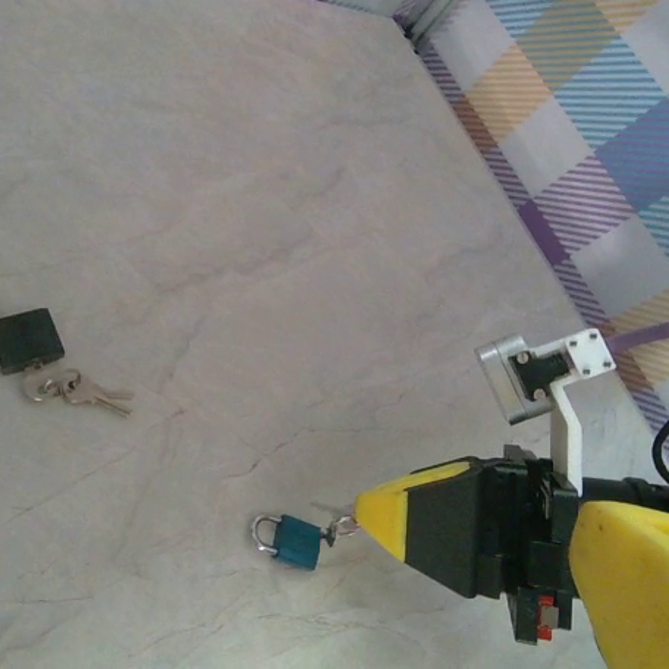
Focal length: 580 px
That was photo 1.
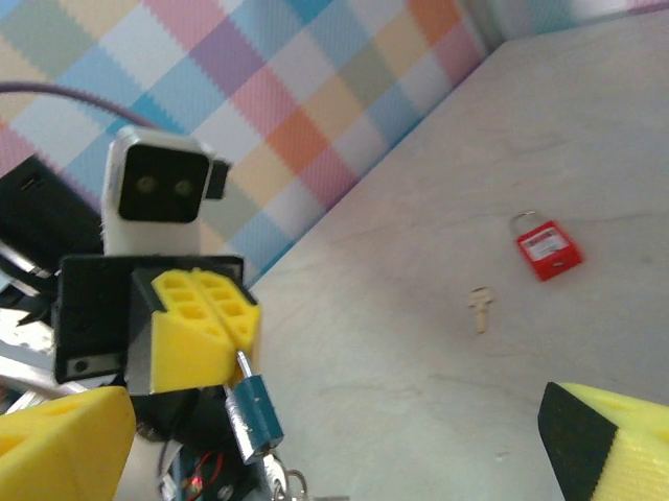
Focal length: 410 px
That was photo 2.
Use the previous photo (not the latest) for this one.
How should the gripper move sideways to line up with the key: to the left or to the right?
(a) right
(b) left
b
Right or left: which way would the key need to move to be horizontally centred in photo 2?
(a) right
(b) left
b
